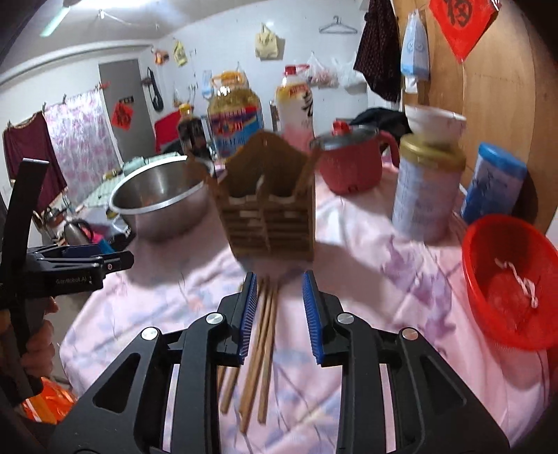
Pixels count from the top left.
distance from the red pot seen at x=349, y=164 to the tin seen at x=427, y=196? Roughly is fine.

18 cm

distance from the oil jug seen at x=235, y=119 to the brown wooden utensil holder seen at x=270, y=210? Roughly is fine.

39 cm

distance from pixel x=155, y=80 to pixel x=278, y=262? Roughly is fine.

334 cm

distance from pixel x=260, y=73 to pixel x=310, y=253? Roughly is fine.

253 cm

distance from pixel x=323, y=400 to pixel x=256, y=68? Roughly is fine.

277 cm

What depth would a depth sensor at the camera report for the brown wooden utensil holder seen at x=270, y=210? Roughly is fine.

30 cm

